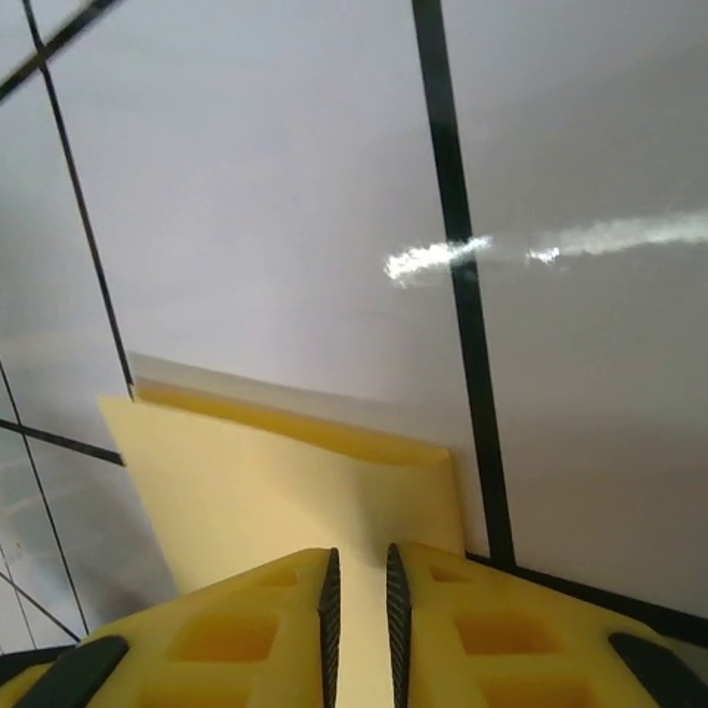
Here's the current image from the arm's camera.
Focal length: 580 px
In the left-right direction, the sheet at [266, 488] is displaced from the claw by 1.9 cm to the left.
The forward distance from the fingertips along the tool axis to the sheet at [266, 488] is 2.6 cm.
